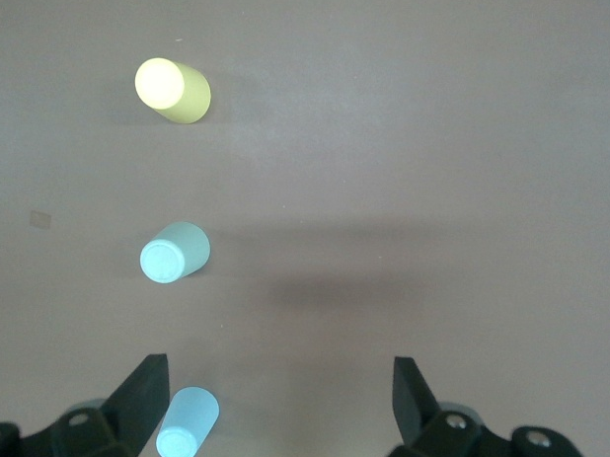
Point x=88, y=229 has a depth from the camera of fifty-five centimetres.
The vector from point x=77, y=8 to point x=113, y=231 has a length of thirty centimetres.
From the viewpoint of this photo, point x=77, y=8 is fifty centimetres away.
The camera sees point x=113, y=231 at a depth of fifty-five centimetres.
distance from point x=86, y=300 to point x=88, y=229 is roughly eleven centimetres
